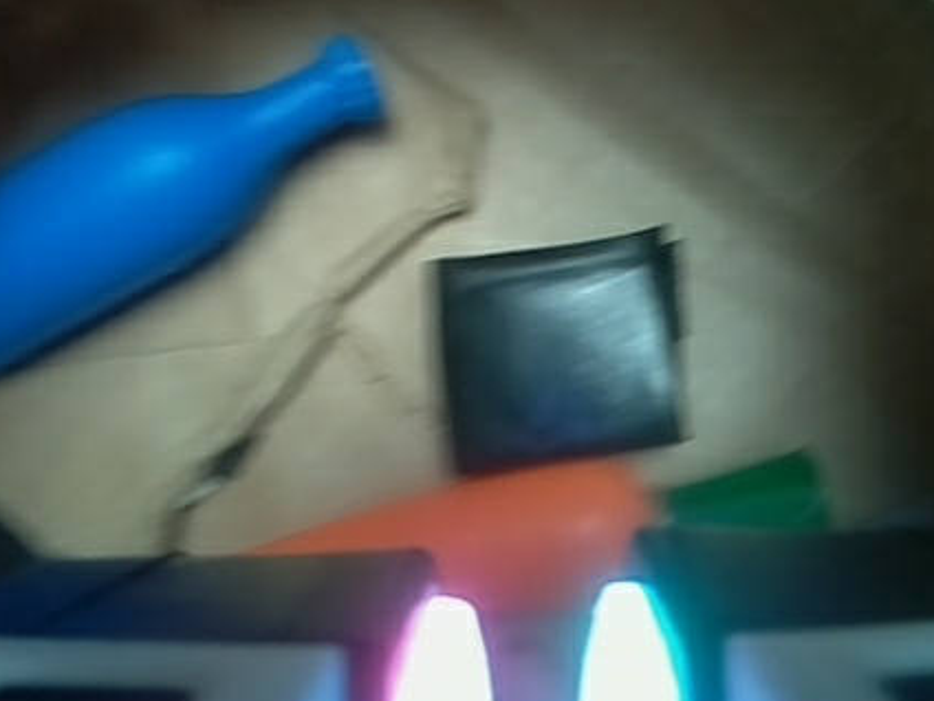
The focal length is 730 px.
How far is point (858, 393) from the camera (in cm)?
15.2
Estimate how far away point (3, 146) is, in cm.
16.0
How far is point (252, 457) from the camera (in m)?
0.15
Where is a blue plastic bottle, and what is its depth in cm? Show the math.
Location: (113, 208)
Edge pixels: (80, 129), (166, 278)
Apparent span = √((166 − 80)² + (278 − 129)²) = 172 px
Real span ≈ 3.4 cm
Depth = focal length × real span ÷ apparent span = 730 × 3.4 ÷ 172 = 14.4 cm
